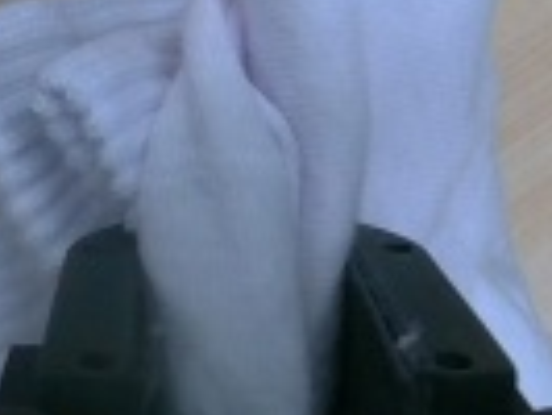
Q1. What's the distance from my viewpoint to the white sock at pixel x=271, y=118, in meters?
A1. 0.095

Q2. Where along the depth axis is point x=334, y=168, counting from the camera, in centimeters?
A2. 9.6

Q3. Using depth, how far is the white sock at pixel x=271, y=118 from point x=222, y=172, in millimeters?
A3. 8

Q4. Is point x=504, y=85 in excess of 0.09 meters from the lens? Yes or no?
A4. Yes.

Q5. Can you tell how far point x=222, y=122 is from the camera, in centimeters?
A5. 9.4

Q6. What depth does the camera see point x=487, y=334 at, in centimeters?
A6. 8.2

